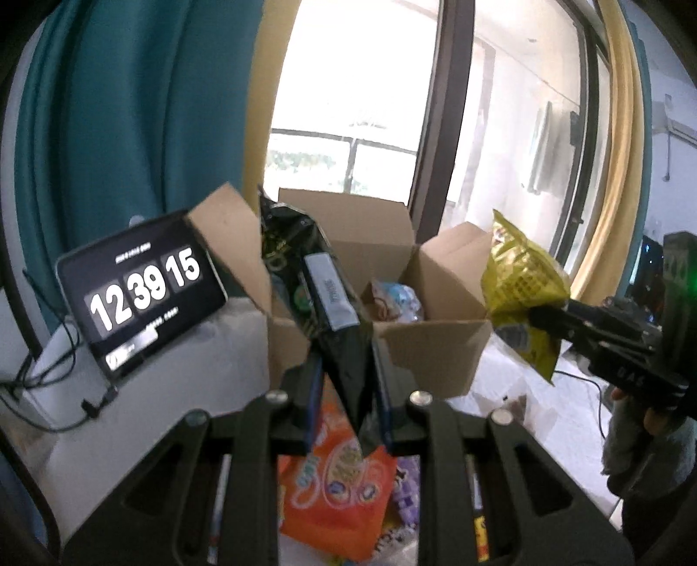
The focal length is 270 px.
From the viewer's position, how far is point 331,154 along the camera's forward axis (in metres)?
1.79

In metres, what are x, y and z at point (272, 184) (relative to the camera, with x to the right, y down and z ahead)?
(-0.513, -0.693, 1.763)

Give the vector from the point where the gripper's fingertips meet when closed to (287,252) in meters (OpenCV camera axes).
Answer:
(-0.029, -0.050, 0.001)

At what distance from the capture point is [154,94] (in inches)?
8.90

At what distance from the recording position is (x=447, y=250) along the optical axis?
1.450 ft

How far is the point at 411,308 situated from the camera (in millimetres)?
426

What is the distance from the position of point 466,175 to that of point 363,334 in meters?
2.33

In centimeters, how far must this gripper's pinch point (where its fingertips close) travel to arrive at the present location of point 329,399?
15.3

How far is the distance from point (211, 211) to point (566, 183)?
1882 millimetres

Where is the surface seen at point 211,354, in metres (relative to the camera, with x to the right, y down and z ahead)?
(-0.187, 0.101, 0.331)

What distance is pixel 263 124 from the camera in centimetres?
34.2

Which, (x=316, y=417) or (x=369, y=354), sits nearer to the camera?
(x=316, y=417)

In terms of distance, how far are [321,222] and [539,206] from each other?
5.780 ft

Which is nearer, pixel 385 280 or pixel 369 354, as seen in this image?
pixel 369 354

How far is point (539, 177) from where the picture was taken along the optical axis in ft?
4.18

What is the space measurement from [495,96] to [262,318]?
2.27 metres

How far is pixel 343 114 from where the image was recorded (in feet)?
5.55

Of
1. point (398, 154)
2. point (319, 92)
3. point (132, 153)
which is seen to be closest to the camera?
point (132, 153)

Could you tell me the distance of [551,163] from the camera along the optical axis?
1227 millimetres

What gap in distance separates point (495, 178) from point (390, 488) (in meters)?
2.26

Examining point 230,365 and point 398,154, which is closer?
point 230,365

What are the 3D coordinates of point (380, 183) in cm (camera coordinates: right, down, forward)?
(27.6, -79.3, 203.3)

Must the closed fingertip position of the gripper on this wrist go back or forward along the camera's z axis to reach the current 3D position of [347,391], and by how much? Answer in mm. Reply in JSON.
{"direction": "back", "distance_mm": 32}

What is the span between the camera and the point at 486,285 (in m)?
0.20

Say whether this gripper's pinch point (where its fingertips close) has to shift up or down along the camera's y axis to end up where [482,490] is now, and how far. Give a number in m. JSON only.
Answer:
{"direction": "down", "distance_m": 0.025}

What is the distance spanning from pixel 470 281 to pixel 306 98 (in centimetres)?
180.3

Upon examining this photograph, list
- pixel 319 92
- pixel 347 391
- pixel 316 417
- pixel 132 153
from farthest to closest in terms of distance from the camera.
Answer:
1. pixel 319 92
2. pixel 132 153
3. pixel 347 391
4. pixel 316 417
